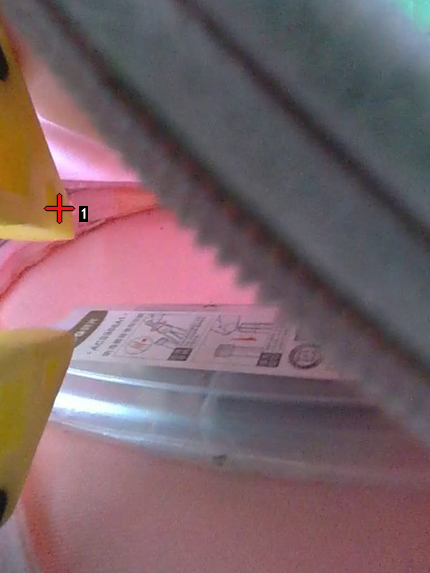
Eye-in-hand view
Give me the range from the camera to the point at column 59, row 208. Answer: Around 82 mm
